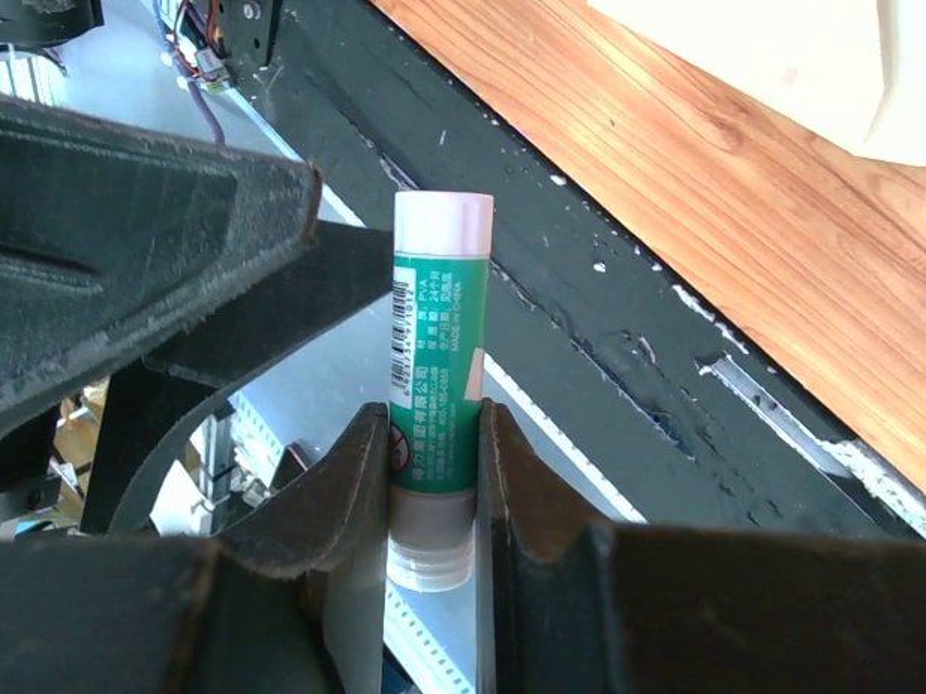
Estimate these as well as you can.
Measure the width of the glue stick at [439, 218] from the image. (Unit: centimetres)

1.8cm.

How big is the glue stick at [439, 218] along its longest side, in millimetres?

81mm.

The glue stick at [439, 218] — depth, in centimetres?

11.9cm.

